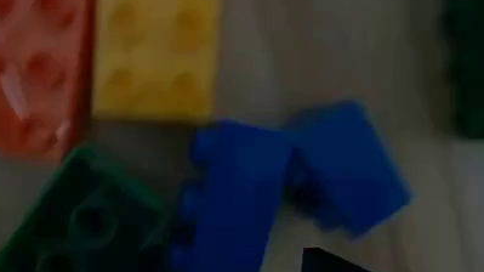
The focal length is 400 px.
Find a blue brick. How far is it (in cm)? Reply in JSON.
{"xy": [227, 245], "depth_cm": 10.3}
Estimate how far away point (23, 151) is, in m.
0.106
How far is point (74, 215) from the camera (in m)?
0.109
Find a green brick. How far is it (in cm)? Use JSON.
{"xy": [69, 256], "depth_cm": 11.1}
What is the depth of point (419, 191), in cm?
13.9
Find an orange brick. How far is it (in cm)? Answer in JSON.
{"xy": [21, 63], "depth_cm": 10.3}
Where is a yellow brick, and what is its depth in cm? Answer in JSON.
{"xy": [154, 39], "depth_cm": 10.5}
